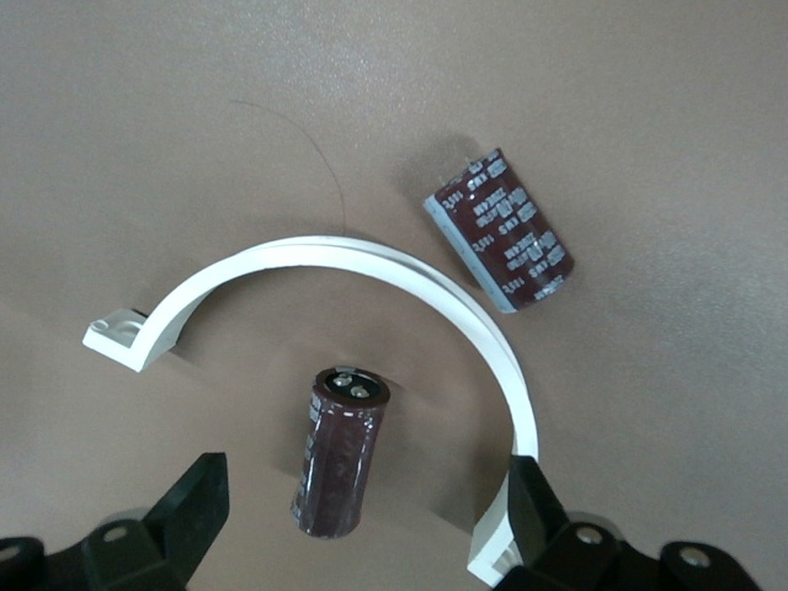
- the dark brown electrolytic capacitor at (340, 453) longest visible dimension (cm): 6.7
